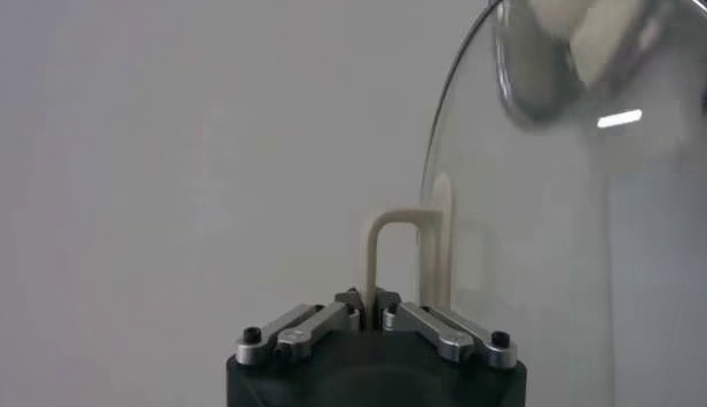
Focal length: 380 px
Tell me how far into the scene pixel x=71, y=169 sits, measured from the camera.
0.663 m.
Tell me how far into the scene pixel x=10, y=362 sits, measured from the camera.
0.657 m.
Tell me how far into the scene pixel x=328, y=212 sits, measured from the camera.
0.591 m.
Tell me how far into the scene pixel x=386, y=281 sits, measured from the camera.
0.589 m.
